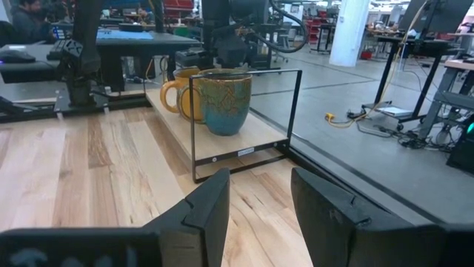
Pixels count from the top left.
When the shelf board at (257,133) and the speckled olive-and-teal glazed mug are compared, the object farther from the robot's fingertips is the shelf board.
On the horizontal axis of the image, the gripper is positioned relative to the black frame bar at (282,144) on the left.
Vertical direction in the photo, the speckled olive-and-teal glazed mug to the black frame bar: down.
